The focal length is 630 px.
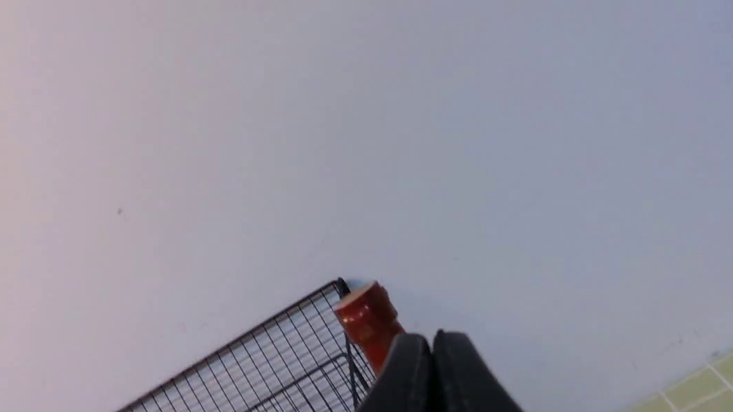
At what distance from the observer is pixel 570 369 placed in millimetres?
572

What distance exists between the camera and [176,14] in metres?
0.554

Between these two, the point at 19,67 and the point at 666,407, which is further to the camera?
the point at 19,67

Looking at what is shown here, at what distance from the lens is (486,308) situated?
57.2 centimetres

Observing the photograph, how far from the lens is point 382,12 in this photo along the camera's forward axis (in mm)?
535

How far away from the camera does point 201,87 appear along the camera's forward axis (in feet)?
1.851

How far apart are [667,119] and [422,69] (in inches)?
8.39

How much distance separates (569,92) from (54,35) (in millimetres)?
446

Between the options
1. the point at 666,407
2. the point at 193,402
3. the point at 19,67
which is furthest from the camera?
the point at 193,402

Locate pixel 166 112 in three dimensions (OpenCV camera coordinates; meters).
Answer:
(-0.175, -0.082, 0.571)

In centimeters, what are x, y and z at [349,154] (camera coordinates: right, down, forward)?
(-1.5, -4.6, 56.2)

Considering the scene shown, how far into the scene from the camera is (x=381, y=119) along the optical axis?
553 mm

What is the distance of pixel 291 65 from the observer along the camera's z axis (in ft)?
1.808

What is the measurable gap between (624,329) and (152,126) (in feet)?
1.512

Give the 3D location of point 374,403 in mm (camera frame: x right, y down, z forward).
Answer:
(1, 28, 88)

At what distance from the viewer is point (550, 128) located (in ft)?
1.767

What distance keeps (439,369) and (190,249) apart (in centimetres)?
52.5

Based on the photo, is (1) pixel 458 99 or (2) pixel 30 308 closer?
(1) pixel 458 99

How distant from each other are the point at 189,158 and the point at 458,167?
0.785 feet

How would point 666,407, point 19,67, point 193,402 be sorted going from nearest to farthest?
point 666,407
point 19,67
point 193,402

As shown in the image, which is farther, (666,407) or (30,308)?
(30,308)

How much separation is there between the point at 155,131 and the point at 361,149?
182 millimetres

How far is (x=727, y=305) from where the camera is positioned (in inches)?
21.41
